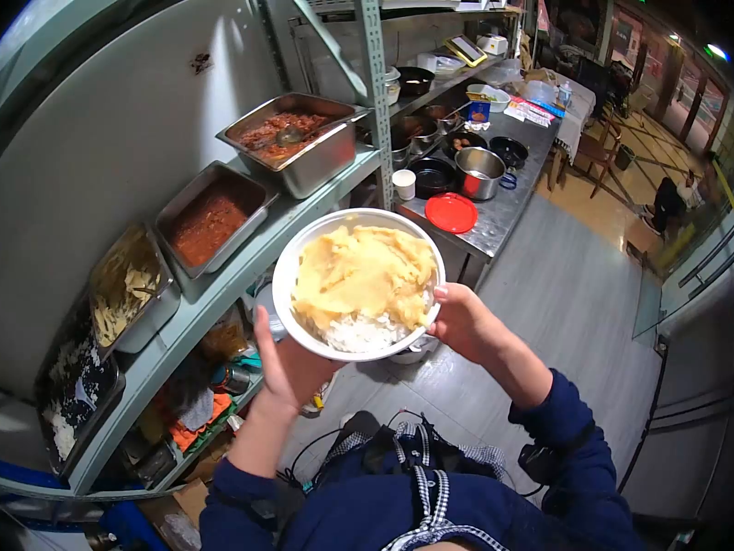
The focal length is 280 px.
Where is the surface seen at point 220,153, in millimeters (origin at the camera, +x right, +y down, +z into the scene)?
(-413, -354, 674)

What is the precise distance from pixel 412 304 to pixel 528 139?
1357 millimetres

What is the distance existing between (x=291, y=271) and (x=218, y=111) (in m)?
0.650

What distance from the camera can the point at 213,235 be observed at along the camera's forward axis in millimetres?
591

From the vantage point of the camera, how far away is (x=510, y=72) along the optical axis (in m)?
1.135

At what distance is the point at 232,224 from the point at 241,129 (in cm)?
29.9

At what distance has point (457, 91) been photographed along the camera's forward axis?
1141 millimetres

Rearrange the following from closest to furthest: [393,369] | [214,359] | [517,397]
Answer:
[517,397], [214,359], [393,369]

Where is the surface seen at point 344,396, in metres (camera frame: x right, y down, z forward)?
(-0.120, 0.653, 1.429)

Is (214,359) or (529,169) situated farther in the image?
(529,169)

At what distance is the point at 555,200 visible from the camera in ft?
6.393

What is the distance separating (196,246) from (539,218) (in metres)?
2.108

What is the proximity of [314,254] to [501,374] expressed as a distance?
9.61 inches

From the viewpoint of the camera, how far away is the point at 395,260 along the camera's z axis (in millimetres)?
276

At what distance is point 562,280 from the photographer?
1477 mm

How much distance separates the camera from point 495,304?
1.623 meters

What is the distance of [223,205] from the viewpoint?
631mm

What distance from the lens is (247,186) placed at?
2.176 feet

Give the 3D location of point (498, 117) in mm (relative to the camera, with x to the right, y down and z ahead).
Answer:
(684, -818, 1179)

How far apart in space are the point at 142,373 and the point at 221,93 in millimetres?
754

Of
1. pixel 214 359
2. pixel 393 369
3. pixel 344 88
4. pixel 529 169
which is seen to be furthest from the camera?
pixel 393 369

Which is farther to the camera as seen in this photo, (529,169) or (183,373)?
(529,169)
